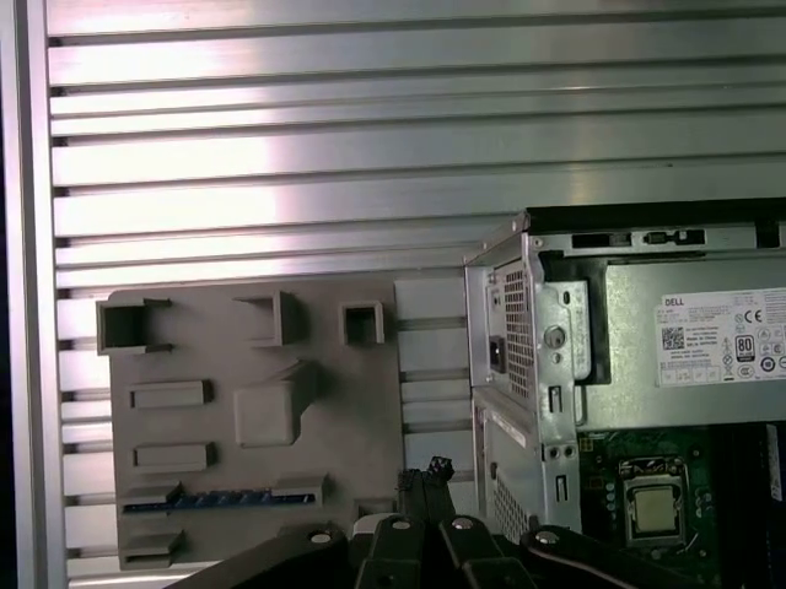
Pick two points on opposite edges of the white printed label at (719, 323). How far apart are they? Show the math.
Actual size ≈ 4.2 cm
Edge pixels: (718, 292), (723, 381)
Size in the image = √((723 - 718)² + (381 - 292)²) = 89 px
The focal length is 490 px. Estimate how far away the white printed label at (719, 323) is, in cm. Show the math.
Depth = focal length · actual size / size in the image = 490 · 4.2 / 89 = 23.1 cm
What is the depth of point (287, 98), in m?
0.378
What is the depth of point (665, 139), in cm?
38.6
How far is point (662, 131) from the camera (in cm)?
38.6
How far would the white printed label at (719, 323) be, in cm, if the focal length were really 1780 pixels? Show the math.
Depth = focal length · actual size / size in the image = 1780 · 4.2 / 89 = 84.0 cm
